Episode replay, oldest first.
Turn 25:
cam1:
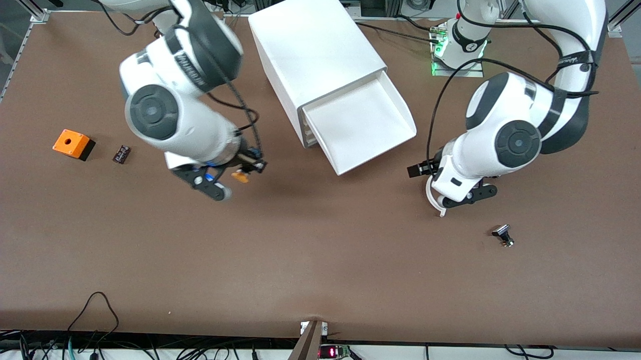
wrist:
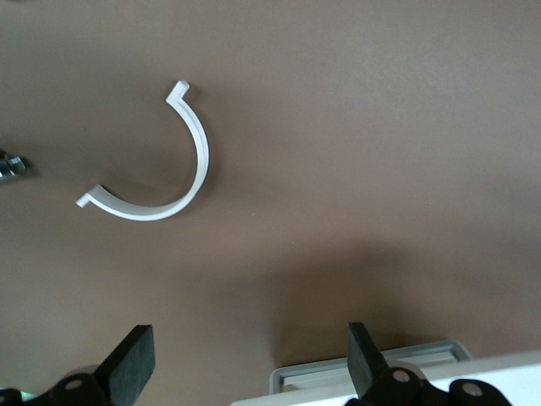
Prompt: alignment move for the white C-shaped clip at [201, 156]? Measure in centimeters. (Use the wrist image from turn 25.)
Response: 7.0 cm left and 10.0 cm up.

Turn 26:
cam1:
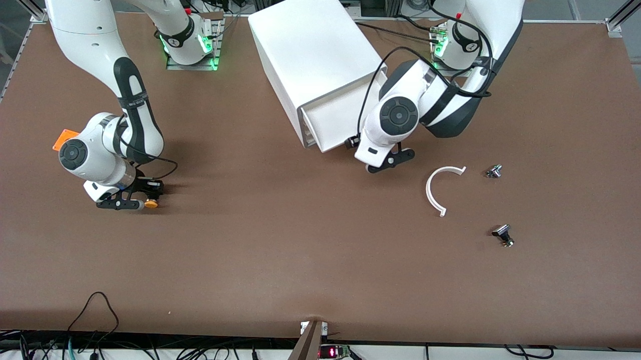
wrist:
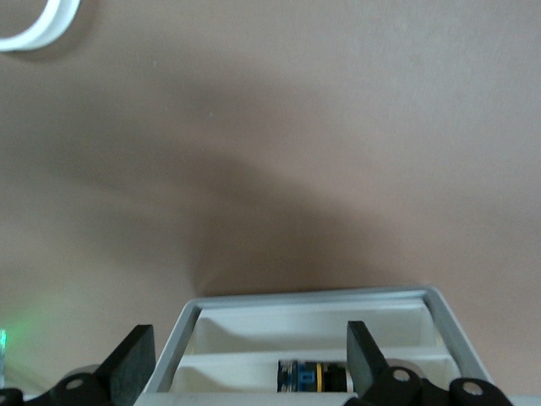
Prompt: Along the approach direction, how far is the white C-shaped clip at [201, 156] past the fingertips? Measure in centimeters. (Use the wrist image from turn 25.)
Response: The white C-shaped clip at [201, 156] is 21.2 cm ahead.

